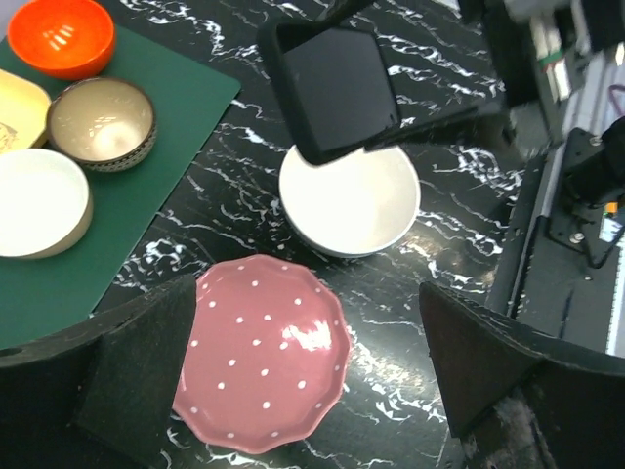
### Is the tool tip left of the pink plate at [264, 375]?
No.

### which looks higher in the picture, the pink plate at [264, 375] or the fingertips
The fingertips.

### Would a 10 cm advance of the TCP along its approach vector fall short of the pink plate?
No.

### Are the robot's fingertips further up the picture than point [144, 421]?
Yes.

